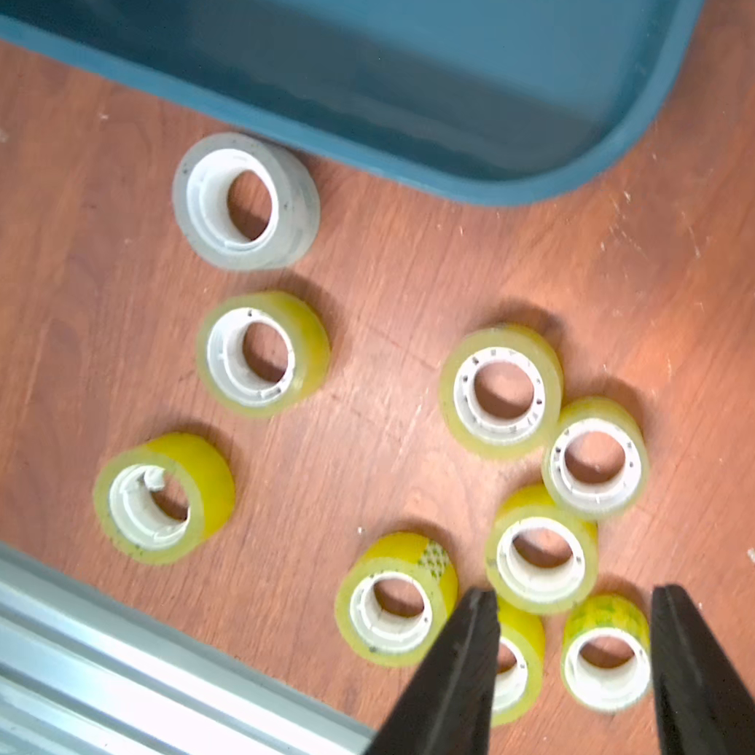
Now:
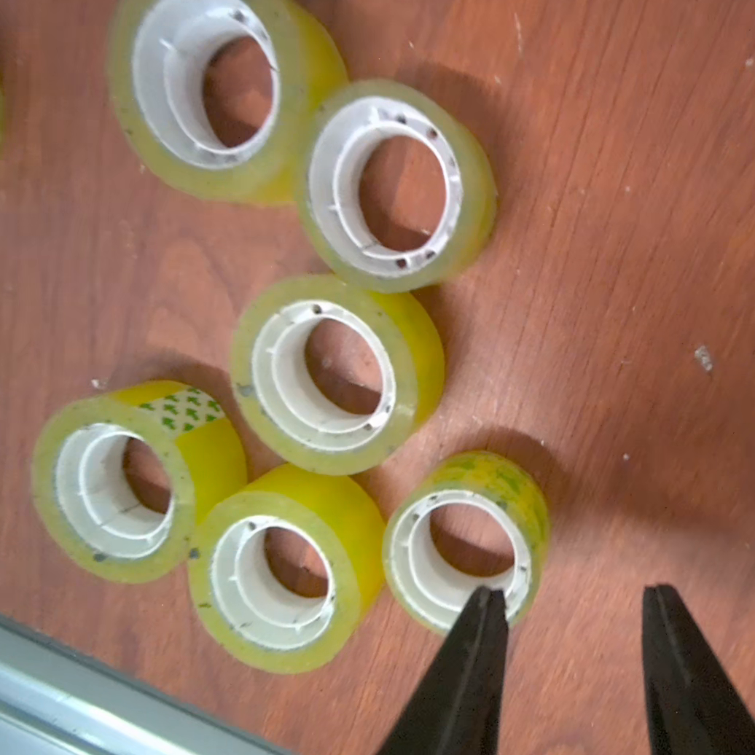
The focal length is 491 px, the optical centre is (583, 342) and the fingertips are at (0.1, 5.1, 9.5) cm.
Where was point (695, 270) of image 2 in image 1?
[753, 508]
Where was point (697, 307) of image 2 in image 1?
[751, 527]
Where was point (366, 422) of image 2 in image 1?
[558, 584]
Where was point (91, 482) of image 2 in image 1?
[369, 602]
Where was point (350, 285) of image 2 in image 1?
[565, 513]
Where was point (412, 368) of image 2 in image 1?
[594, 560]
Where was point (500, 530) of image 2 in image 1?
[629, 648]
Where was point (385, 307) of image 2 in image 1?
[584, 527]
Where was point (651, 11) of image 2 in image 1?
[746, 371]
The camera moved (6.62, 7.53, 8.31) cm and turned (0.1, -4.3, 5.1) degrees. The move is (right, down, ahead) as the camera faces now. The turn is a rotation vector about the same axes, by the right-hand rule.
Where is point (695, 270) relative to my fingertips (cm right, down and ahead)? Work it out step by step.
Same point in image 1: (753, 508)
Lens distortion: small, but non-square pixels can throw off triangulation
Depth ≈ 11.9 cm
Right of the camera = (x − centre x) × depth / focal length = (695 − 583) × 11.9 / 491 = 2.7 cm
Down from the camera = (y − centre y) × depth / focal length = (270 − 342) × 11.9 / 491 = -1.7 cm
Offset = (right, down, depth) − fingertips = (2.7, -1.7, 11.9) − (0.1, 5.1, 9.5) = (2.6, -6.8, 2.4) cm
If I closed now, would that point be between the fingertips? no
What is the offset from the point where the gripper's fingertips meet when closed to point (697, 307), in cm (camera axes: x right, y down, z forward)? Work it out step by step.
Same point in image 1: (751, 527)
Lens distortion: small, but non-square pixels can throw off triangulation
Depth ≈ 12.1 cm
Right of the camera = (x − centre x) × depth / focal length = (697 − 583) × 12.1 / 491 = 2.8 cm
Down from the camera = (y − centre y) × depth / focal length = (307 − 342) × 12.1 / 491 = -0.9 cm
Offset = (right, down, depth) − fingertips = (2.8, -0.9, 12.1) − (0.1, 5.1, 9.5) = (2.7, -6.0, 2.6) cm
If I closed now, would that point be between the fingertips? no
